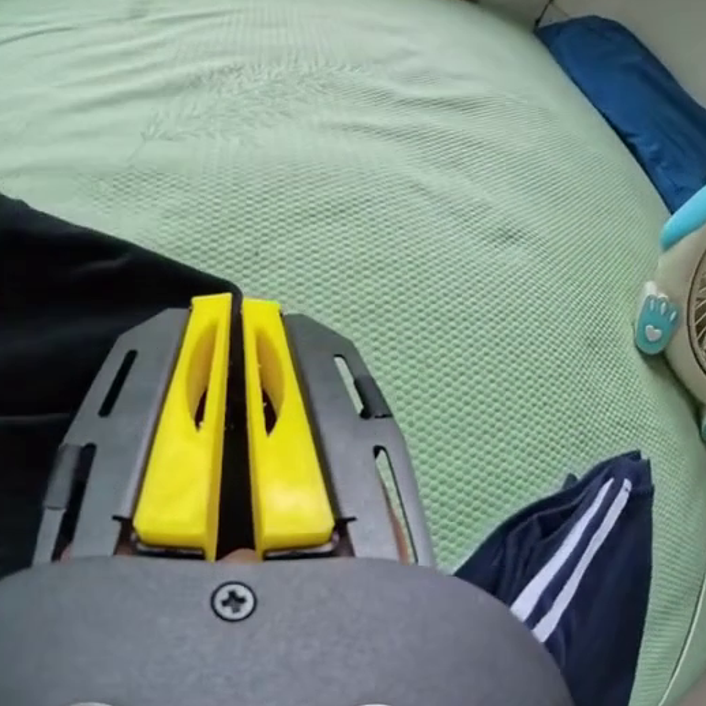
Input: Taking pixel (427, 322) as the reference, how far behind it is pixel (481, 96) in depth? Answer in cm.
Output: 21.1 cm
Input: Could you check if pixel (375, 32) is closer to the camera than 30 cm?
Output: nope
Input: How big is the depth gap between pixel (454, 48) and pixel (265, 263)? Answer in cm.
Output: 30.7 cm
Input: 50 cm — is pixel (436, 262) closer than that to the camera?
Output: yep
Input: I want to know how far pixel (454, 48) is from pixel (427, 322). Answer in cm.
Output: 62.0 cm
